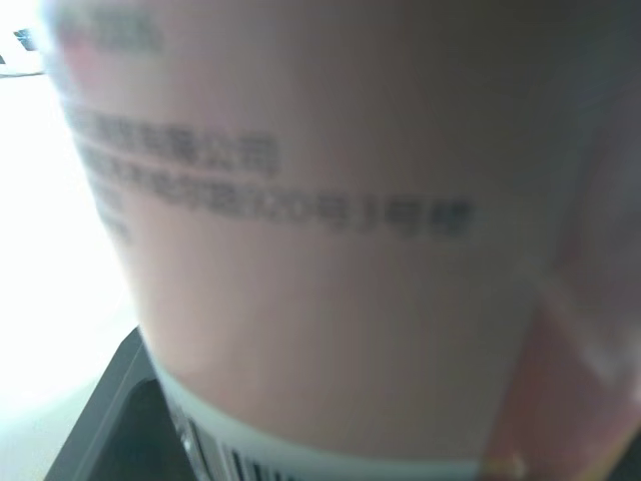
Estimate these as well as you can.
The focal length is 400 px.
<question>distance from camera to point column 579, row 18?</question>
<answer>0.036 m</answer>
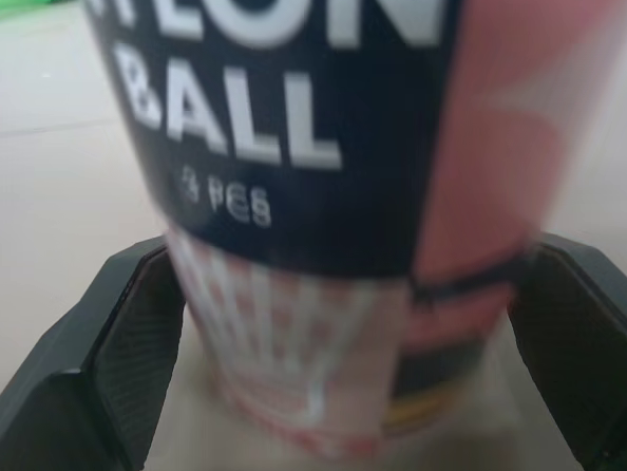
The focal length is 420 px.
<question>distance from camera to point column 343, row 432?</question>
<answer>0.072 m</answer>
